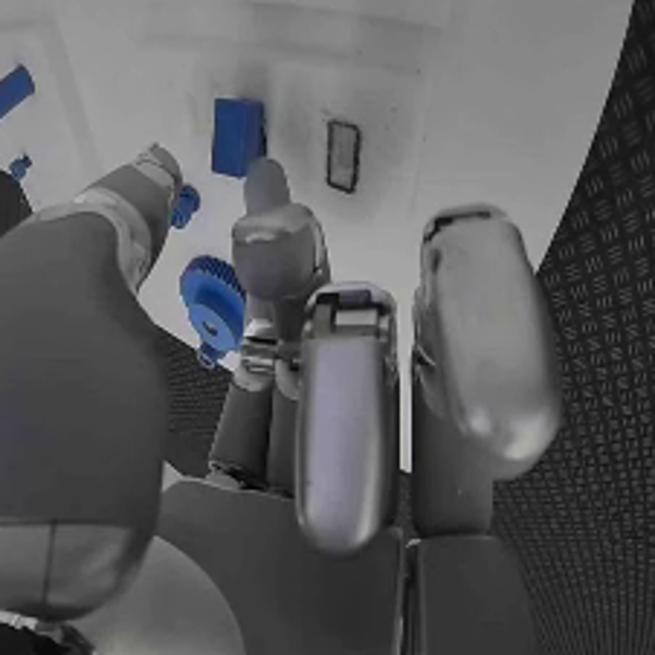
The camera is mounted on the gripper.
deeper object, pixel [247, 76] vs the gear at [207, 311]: gear at [207, 311]
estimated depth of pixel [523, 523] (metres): 0.250
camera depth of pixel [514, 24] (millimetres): 92
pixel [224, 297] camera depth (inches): 8.3
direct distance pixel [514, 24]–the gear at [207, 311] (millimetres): 181
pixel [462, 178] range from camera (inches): 5.1
